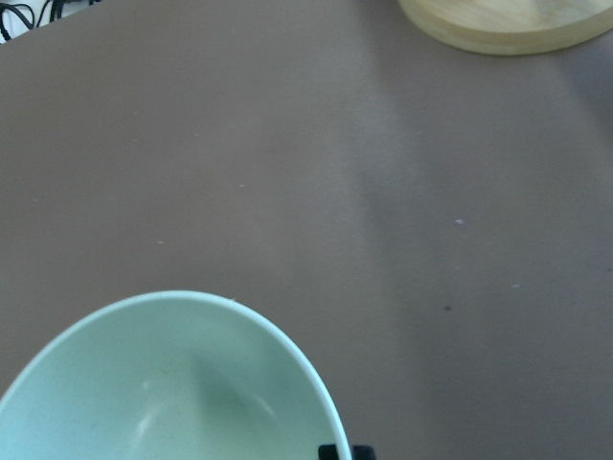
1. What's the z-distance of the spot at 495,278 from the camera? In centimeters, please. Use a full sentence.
The depth of the spot at 495,278 is 20.3 cm.
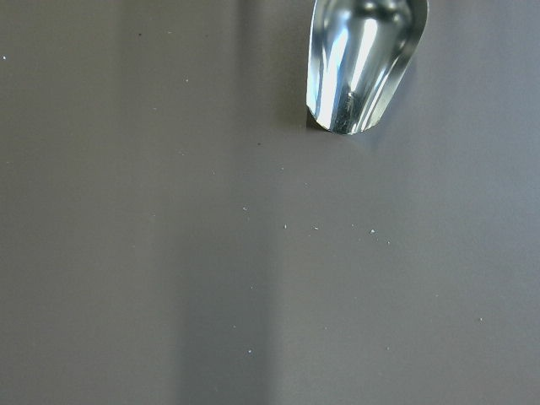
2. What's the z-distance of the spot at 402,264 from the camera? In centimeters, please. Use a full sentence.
The depth of the spot at 402,264 is 36.1 cm.
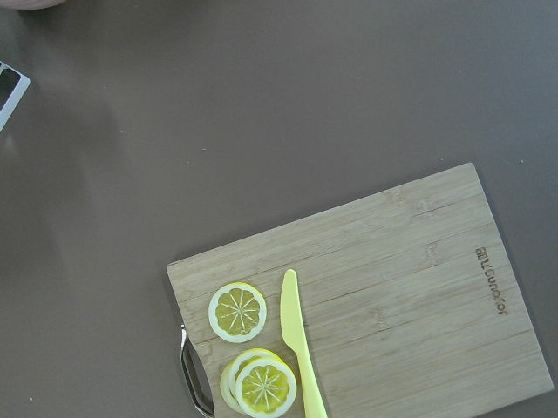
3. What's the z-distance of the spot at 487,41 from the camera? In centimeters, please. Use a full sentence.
The depth of the spot at 487,41 is 42.7 cm.
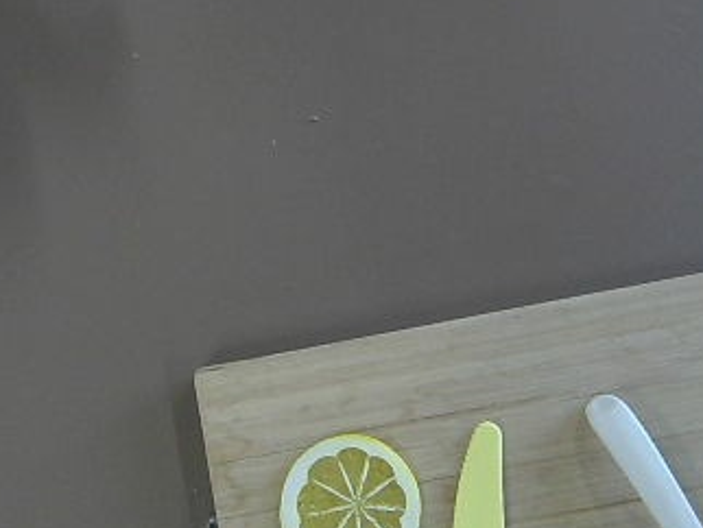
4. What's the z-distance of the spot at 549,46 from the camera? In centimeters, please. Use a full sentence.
The depth of the spot at 549,46 is 47.6 cm.
